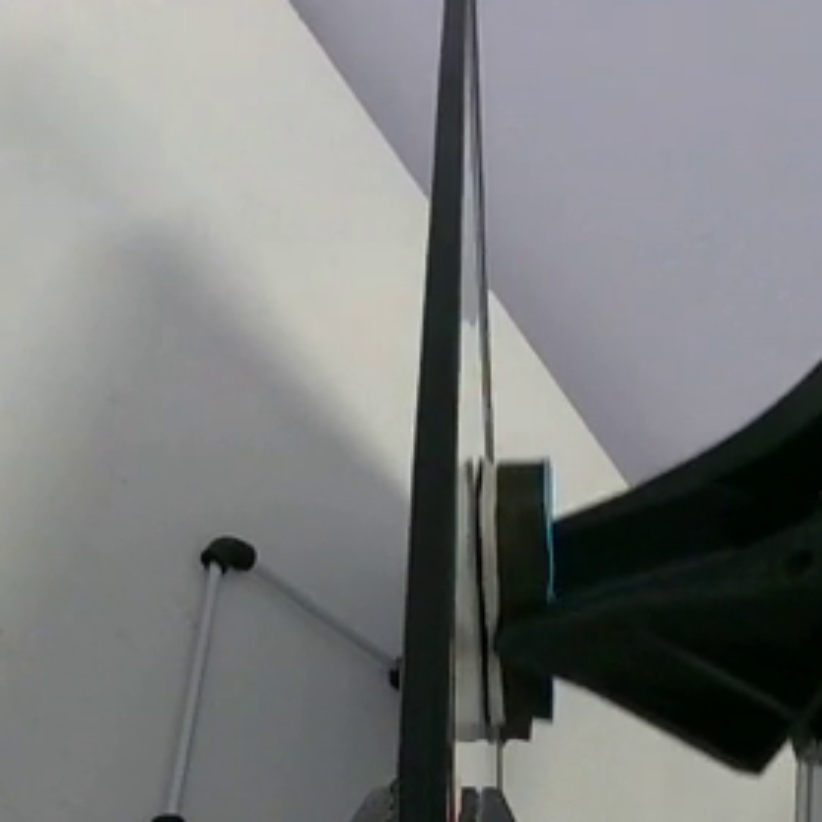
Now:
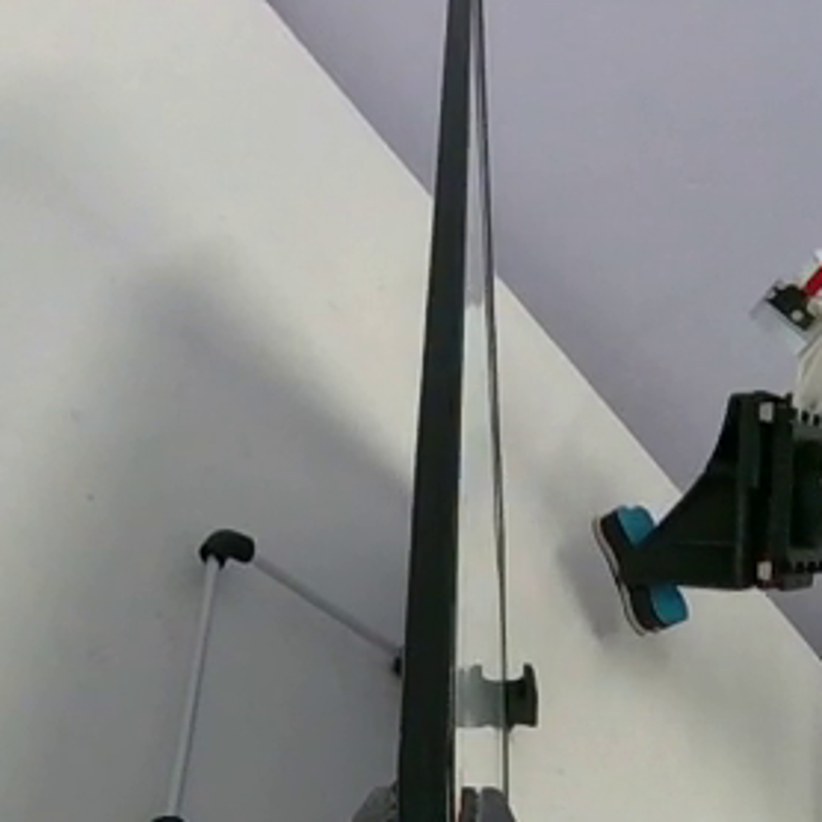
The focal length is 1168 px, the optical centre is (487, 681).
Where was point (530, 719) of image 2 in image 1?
[524, 734]
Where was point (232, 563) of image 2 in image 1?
[233, 570]
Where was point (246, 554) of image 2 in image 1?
[248, 562]
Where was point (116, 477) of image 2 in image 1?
[137, 466]
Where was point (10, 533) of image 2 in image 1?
[32, 511]
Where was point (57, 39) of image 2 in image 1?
[99, 28]
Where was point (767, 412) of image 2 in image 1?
moved
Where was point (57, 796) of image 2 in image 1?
[65, 780]
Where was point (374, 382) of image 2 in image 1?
[383, 398]
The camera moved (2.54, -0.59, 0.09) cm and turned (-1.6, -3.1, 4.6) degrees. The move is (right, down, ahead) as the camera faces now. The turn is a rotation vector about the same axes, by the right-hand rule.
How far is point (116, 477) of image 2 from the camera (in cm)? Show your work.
Same point in image 1: (137, 466)
Lens distortion: small
With the camera's turn undone = (137, 466) rotated by (1.6, 3.1, -4.6) degrees = (186, 462)
Shift in x = 186 − 116 = 70 px
Pixels from centre = 186 − 487 = -301 px
Depth = (focal length × move right − pixels from centre × move ahead) ÷ shift = (1168 × 2.54 − (-301) × 0.09) ÷ 70 = (2966.72 − (-27.09)) ÷ 70 = 2993.81 ÷ 70 = 42.8 cm
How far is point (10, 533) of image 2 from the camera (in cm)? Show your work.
Same point in image 1: (32, 511)
Lens distortion: small
With the camera's turn undone = (32, 511) rotated by (1.6, 3.1, -4.6) degrees = (88, 515)
Shift in x = 88 − 10 = 78 px
Pixels from centre = 88 − 487 = -399 px
Depth = (focal length × move right − pixels from centre × move ahead) ÷ shift = (1168 × 2.54 − (-399) × 0.09) ÷ 78 = (2966.72 − (-35.91)) ÷ 78 = 3002.63 ÷ 78 = 38.5 cm
